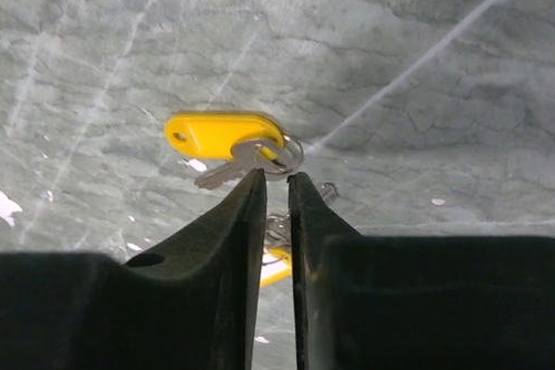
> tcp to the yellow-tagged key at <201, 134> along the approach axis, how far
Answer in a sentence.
The remaining forward travel before the fingers are even with the yellow-tagged key at <201, 134> is 22 mm.
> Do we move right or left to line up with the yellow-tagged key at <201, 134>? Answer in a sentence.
To grasp the yellow-tagged key at <201, 134>, the jaws have to slide left.
